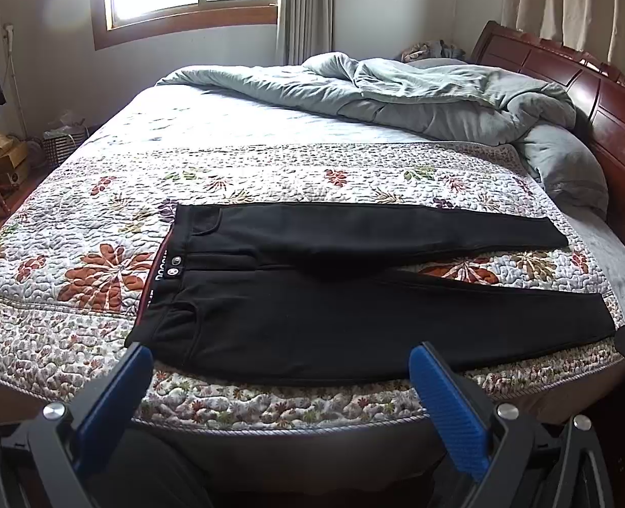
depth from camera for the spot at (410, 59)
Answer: 72 in
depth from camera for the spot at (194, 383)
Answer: 13 in
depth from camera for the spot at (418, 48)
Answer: 71 in
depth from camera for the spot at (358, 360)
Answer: 15 in
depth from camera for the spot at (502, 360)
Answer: 15 in
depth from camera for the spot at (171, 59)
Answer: 69 in
